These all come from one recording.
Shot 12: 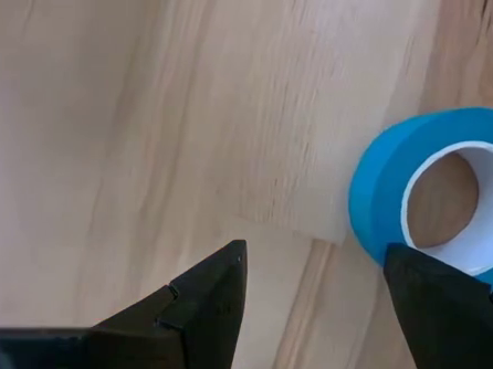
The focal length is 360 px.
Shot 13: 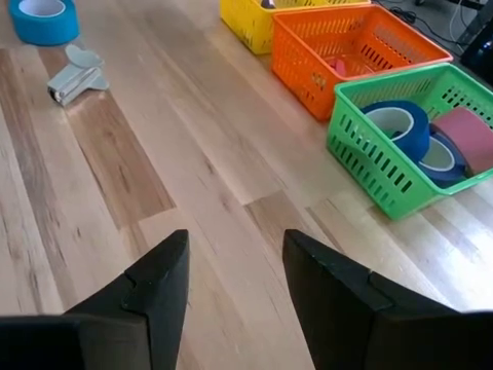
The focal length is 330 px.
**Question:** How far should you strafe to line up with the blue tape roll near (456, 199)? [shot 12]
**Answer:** right 5.3 centimeters

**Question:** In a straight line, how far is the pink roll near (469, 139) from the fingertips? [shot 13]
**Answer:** ~24.9 centimeters

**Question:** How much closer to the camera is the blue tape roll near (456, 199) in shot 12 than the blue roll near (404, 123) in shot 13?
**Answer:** 13.5 centimeters

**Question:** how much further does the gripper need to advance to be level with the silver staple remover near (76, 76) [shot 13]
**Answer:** ~19.2 centimeters

